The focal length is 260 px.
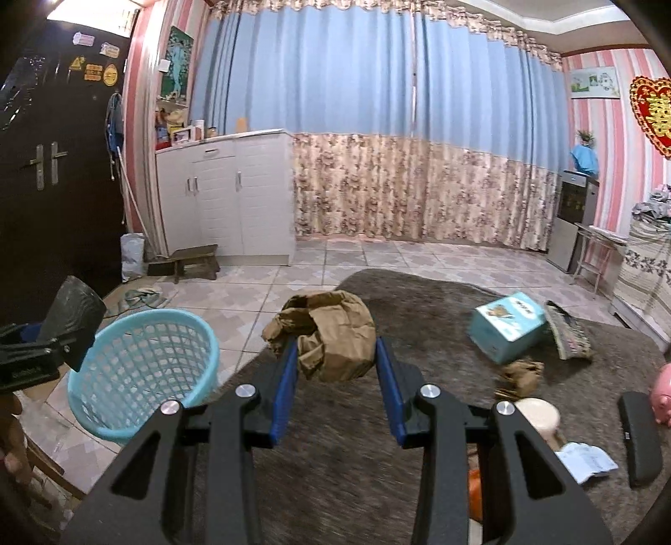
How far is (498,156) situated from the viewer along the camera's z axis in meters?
1.921

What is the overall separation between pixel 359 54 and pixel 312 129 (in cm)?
83.6

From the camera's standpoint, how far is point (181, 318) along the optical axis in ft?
1.174

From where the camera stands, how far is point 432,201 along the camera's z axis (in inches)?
85.52

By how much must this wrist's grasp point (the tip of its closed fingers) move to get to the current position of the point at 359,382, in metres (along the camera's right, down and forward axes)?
(0.024, 0.075, 0.127)

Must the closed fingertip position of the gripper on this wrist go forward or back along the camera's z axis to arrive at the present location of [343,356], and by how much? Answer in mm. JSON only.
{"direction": "back", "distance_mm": 28}

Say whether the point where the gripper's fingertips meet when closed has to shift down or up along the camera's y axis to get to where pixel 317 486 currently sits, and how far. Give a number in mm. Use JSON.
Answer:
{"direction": "down", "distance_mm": 129}

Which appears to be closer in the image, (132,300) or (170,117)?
(132,300)

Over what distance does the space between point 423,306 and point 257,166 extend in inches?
57.79

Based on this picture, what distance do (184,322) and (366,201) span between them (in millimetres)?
2035

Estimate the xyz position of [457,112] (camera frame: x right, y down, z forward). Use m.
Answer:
(1.087, -1.466, 1.783)

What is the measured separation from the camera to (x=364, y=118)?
6.117ft

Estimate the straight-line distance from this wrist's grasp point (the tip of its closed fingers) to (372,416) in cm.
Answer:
13.6

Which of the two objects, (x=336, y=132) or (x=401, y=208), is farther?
(x=401, y=208)

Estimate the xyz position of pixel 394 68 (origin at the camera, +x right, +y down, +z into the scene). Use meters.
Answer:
(0.496, -1.776, 1.644)

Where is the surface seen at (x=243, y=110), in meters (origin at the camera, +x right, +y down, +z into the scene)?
(-0.760, -1.361, 1.710)

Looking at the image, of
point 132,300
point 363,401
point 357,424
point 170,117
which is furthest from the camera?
point 170,117

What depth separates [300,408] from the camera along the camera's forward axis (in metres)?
0.224

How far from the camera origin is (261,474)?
158 mm

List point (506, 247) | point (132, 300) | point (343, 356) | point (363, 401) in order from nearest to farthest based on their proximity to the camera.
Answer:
point (343, 356), point (363, 401), point (132, 300), point (506, 247)

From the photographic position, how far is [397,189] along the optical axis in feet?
6.984

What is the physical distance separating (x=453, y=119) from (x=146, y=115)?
8.130 ft

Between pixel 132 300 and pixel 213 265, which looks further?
pixel 213 265

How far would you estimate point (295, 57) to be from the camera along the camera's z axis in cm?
159.7

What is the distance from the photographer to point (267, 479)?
0.154m

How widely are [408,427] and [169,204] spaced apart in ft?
6.568

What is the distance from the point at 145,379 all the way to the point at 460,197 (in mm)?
2527
